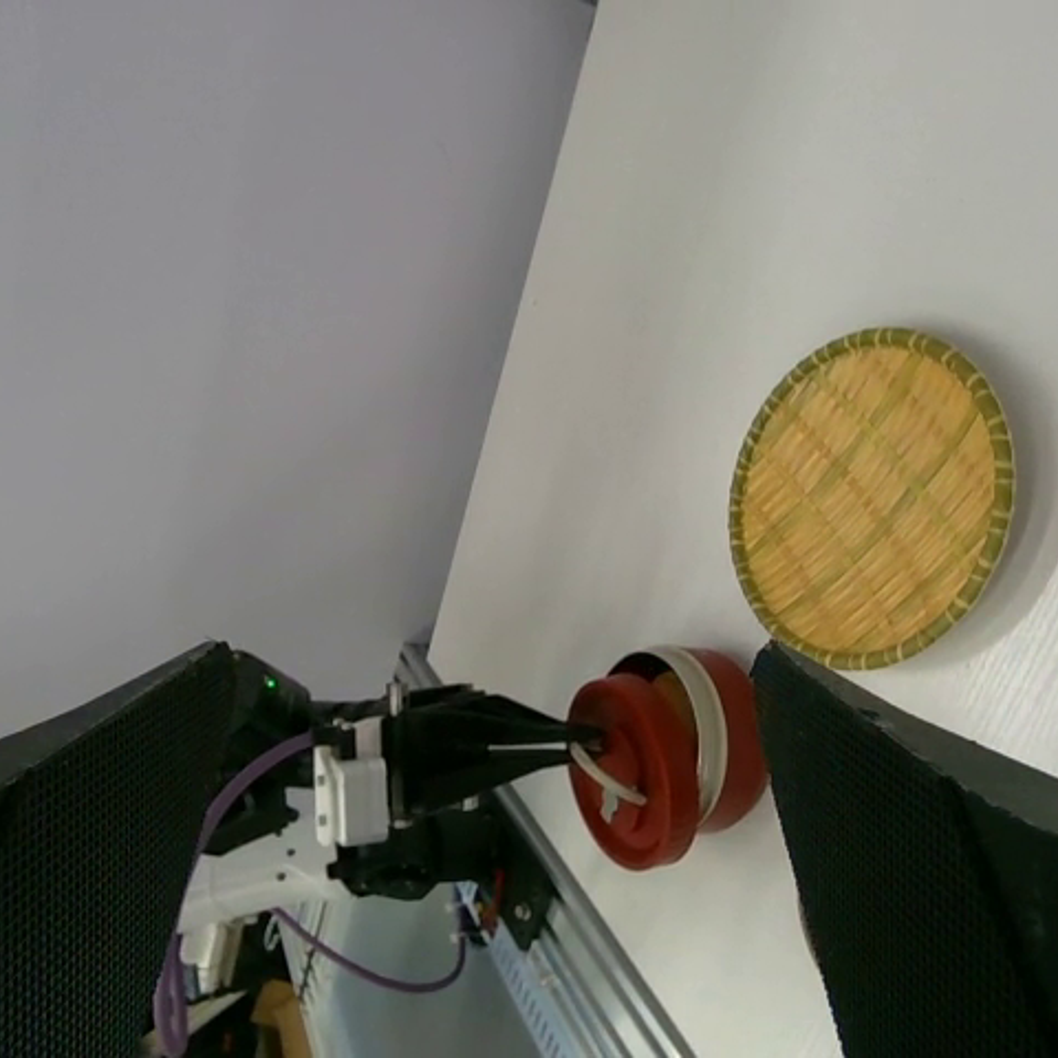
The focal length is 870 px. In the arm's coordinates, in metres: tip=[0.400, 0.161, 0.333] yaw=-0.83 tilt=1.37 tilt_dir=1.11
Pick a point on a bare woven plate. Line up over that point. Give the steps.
Bare woven plate: pixel (873, 474)
Going straight down, the gripper lands: right of the picture
Gap right in the picture ≈ -0.143 m
Gap up in the picture ≈ 0.137 m
Picture right, in the arm's axes = (cos(yaw), sin(yaw)) = (cos(-0.83), sin(-0.83)) = (0.675, -0.738)
Picture up, in the arm's axes = (-sin(yaw), cos(yaw)) = (0.738, 0.675)
Move = gap right * picture right + gap up * picture up = -0.143 * (0.675, -0.738) + 0.137 * (0.738, 0.675) = (0.005, 0.198) m
New position = tip + move = (0.400, 0.161) + (0.005, 0.198) = (0.405, 0.359) m
Distance to move = sqrt(0.005^2 + 0.198^2) = 0.198 m
Lined up before moving (within 0.02 m)? 0.198 >= 0.02, so no
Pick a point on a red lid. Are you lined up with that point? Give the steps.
Red lid: pixel (649, 754)
Going straight down, the gripper lands: right of the picture
Gap right in the picture ≈ -0.276 m
Gap up in the picture ≈ -0.004 m
Picture right, in the arm's axes = (cos(yaw), sin(yaw)) = (cos(-0.83), sin(-0.83)) = (0.675, -0.738)
Picture up, in the arm's axes = (-sin(yaw), cos(yaw)) = (0.738, 0.675)
Move = gap right * picture right + gap up * picture up = -0.276 * (0.675, -0.738) + (-0.004) * (0.738, 0.675) = (-0.189, 0.201) m
New position = tip + move = (0.400, 0.161) + (-0.189, 0.201) = (0.211, 0.362) m
Distance to move = sqrt((-0.189)^2 + 0.201^2) = 0.276 m
Lined up (within 0.02 m)? 0.276 >= 0.02, so no
